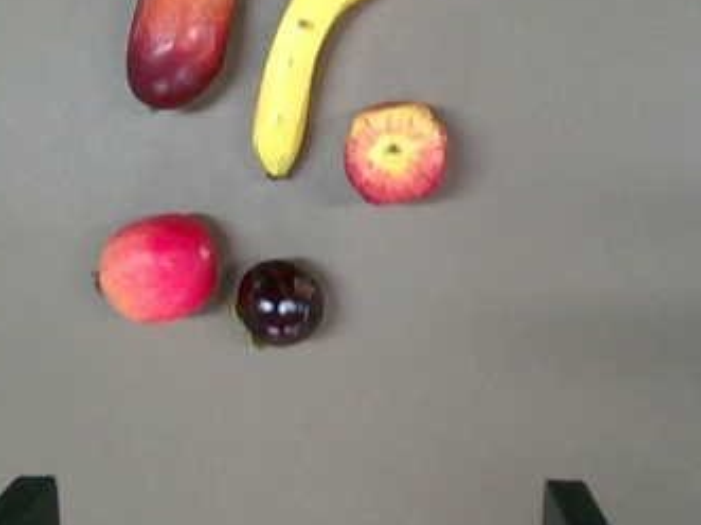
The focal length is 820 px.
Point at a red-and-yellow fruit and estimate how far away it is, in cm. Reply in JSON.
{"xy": [183, 13], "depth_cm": 53.8}
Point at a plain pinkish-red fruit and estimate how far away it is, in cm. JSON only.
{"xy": [159, 265], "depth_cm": 54.4}
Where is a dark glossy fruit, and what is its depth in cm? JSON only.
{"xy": [282, 303], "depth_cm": 54.8}
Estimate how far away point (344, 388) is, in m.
0.598
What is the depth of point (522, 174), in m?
0.571
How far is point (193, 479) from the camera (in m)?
0.618
